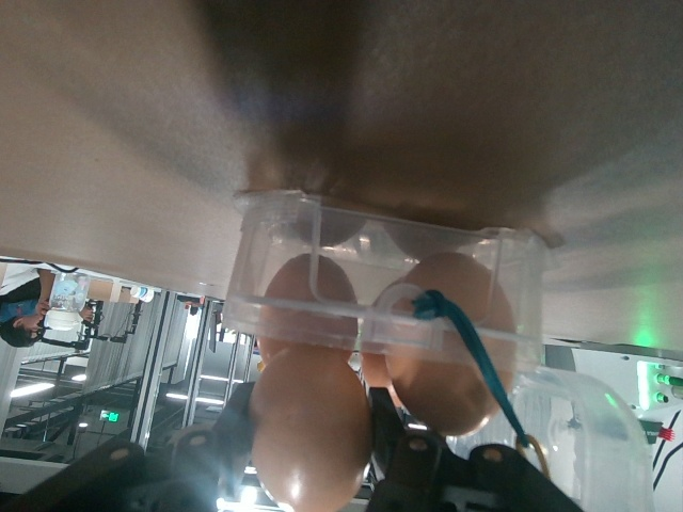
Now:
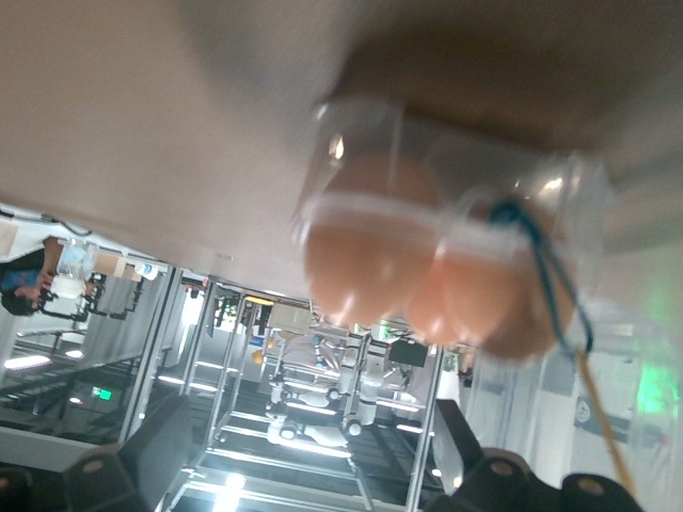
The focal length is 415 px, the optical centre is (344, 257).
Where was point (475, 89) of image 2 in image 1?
[382, 190]
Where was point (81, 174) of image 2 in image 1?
[43, 235]
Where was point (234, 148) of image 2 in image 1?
[176, 223]
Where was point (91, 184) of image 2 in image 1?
[56, 241]
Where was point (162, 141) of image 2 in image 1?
[106, 217]
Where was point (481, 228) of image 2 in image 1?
[407, 323]
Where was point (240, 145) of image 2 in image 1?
[181, 221]
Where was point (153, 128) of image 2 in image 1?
[91, 209]
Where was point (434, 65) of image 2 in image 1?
[334, 175]
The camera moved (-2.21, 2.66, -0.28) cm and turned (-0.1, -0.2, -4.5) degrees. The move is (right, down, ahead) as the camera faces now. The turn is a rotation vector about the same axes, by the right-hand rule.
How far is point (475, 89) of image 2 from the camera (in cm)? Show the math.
Match in image 1: (382, 190)
Lens distortion: small
Without the rotation = (382, 190) rotated by (0.1, 0.2, 4.5) degrees = (389, 192)
Parallax in y = 192 - 89 = 103 px
Pixels from centre = 192 - 257 = -65 px
Depth = (focal length * move down - pixels from centre * move ahead) / parallax = (415 * 2.66 - (-65) * (-0.28)) / 103 = (1103.9 - 18.2) / 103 = 1085.7 / 103 = 10.5 cm
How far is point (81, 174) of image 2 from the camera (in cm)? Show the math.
Match in image 1: (43, 235)
Lens distortion: small
Without the rotation = (43, 235) rotated by (0.1, 0.2, 4.5) degrees = (48, 211)
Parallax in y = 211 - 174 = 37 px
Pixels from centre = 211 - 257 = -46 px
Depth = (focal length * move down - pixels from centre * move ahead) / parallax = (415 * 2.66 - (-46) * (-0.28)) / 37 = (1103.9 - 12.88) / 37 = 1091.02 / 37 = 29.5 cm
